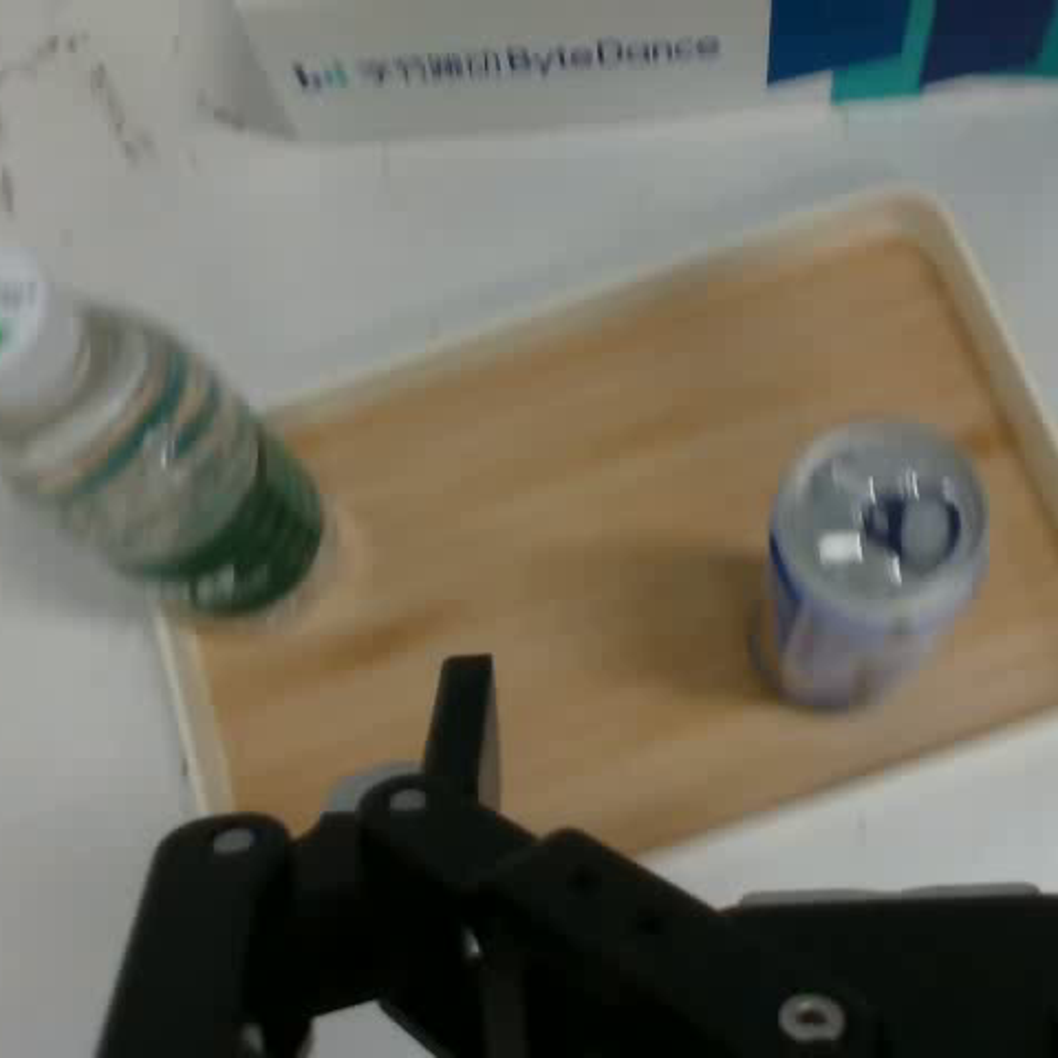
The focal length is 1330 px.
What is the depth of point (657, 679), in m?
0.428
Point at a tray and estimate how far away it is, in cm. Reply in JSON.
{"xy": [589, 510], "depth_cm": 44.9}
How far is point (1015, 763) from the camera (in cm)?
40.9
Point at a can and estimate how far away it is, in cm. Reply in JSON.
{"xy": [865, 560], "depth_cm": 31.6}
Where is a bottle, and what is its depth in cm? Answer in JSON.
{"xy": [137, 455], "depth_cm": 33.1}
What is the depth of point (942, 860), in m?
0.403
